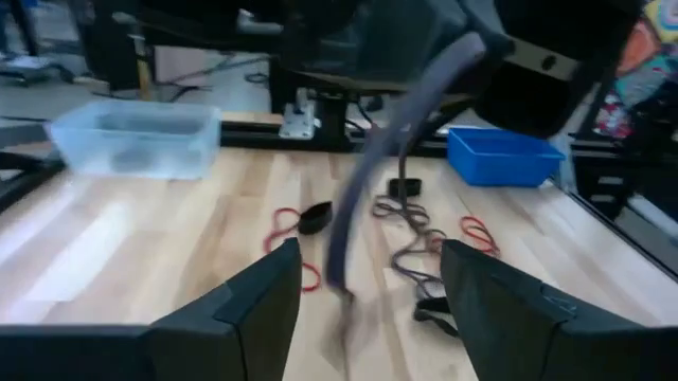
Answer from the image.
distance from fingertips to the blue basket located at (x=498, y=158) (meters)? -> 0.444 m away.
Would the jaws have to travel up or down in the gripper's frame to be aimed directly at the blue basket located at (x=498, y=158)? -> Shift down.
